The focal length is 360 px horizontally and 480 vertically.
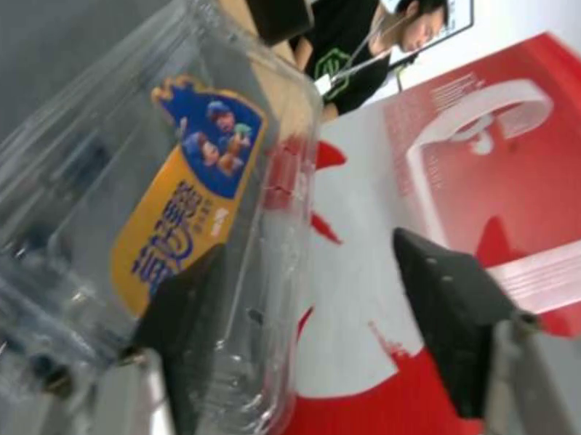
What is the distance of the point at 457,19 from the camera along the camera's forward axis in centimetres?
272.9

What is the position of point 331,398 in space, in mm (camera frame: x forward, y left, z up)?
(252, -30, -97)

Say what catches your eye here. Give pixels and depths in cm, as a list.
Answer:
- takeout bag (550, 187): 23.7 cm

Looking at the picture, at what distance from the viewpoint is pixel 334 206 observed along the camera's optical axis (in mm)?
317

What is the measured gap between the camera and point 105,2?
0.21 metres

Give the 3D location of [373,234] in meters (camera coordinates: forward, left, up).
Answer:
(0.286, -0.066, -0.010)

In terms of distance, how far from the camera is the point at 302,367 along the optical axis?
270mm

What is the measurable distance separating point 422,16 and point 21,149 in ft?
5.98

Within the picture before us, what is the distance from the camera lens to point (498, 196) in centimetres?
25.0

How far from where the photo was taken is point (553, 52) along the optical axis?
30.1 centimetres

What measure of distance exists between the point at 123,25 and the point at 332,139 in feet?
0.67

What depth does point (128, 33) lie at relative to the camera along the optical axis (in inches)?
9.06

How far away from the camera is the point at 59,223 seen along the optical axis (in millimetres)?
144

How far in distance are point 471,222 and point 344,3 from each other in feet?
5.46

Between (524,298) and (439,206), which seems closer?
(524,298)

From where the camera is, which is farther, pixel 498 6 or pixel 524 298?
pixel 498 6

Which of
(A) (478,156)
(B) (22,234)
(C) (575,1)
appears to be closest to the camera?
(B) (22,234)
